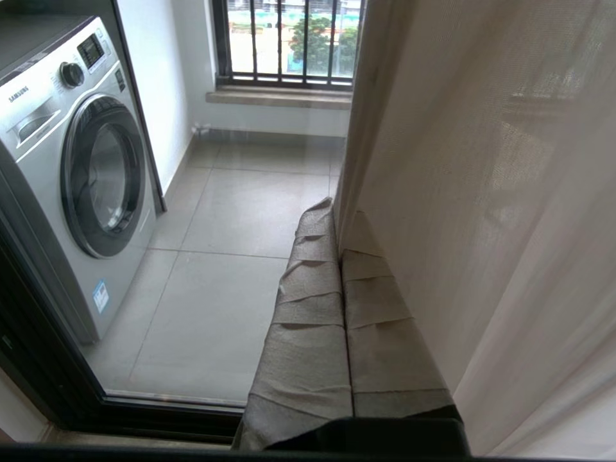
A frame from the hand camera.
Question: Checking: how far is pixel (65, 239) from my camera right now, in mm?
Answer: 1019 millimetres

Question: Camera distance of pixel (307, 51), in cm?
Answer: 201.4 centimetres

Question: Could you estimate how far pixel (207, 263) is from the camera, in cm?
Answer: 156.7 centimetres

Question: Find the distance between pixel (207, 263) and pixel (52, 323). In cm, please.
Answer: 72.5 centimetres

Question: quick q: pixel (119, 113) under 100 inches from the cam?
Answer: yes

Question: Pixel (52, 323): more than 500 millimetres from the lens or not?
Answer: yes

